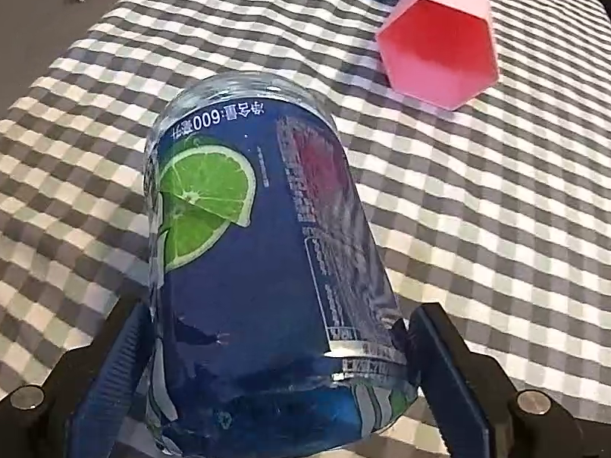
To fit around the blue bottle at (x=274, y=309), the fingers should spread 2.2 inches.
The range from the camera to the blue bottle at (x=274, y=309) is 3.6 inches.
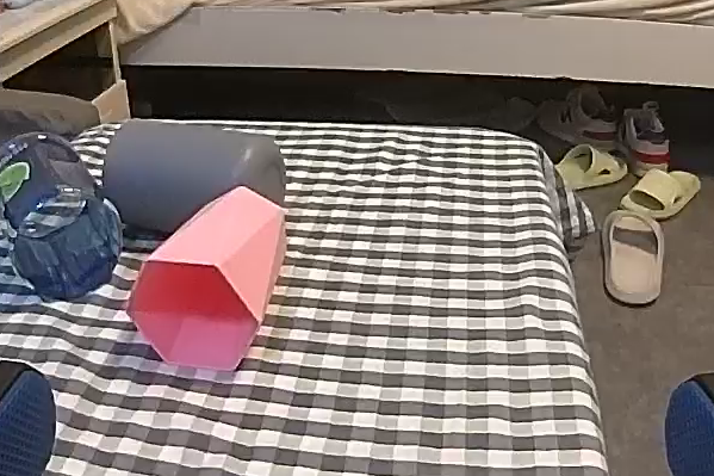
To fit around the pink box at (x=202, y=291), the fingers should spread 2.3 inches.
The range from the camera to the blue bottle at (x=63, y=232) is 15.3 inches.
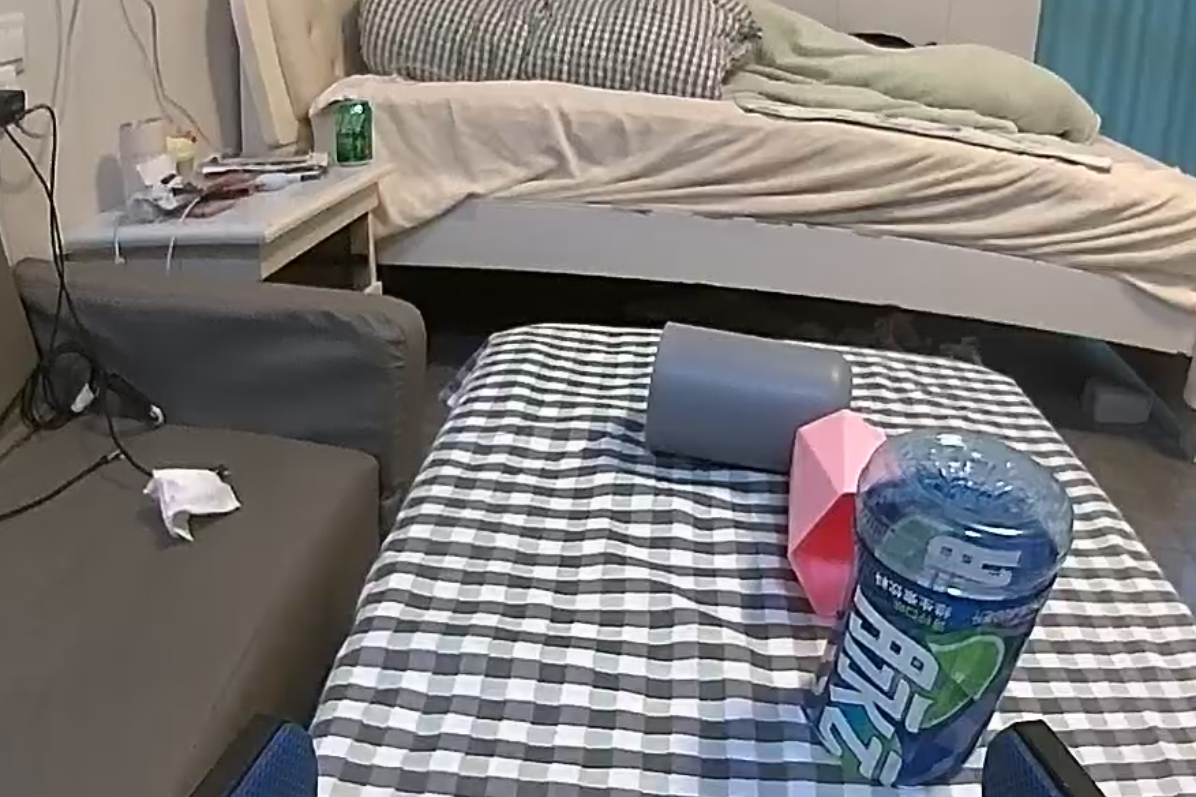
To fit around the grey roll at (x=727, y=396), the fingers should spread 3.6 inches.
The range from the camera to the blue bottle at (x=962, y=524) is 9.1 inches.
